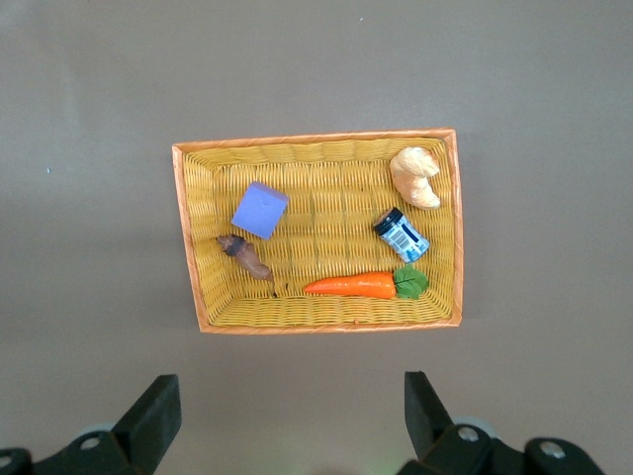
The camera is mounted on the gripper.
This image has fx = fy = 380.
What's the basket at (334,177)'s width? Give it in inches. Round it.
15 inches.
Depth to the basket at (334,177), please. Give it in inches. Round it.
23 inches.
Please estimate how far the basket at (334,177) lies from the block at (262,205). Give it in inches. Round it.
5 inches.
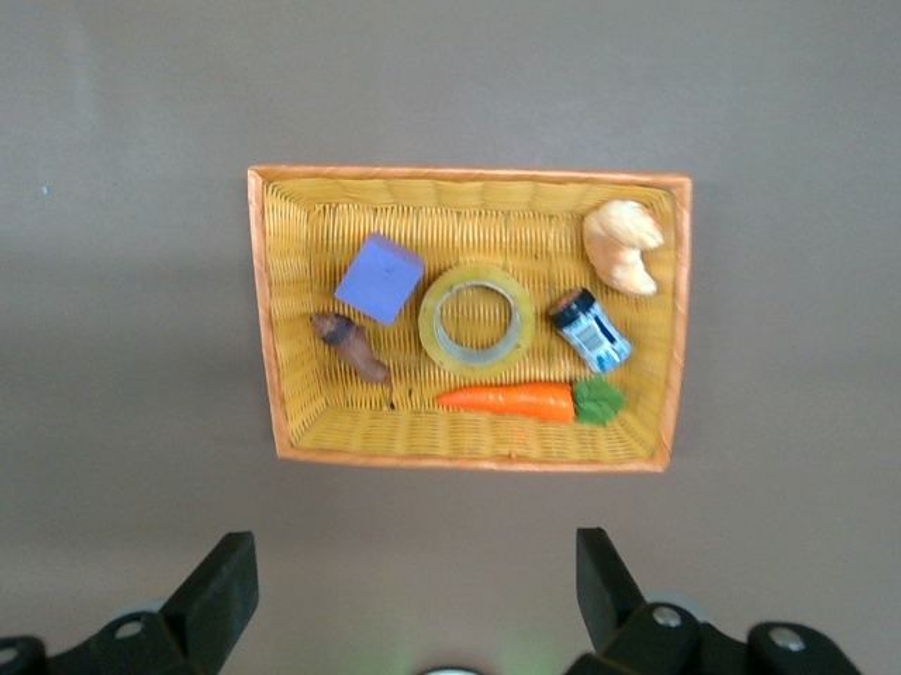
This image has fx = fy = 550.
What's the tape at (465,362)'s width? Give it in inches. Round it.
5 inches.
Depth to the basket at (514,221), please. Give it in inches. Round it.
21 inches.
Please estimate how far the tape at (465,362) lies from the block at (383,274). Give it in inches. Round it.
5 inches.
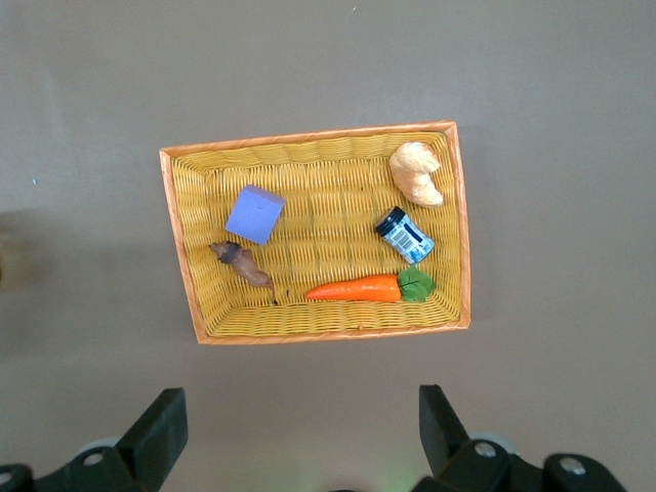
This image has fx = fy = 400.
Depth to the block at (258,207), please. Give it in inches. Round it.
21 inches.
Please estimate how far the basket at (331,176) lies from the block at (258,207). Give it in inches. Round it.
5 inches.
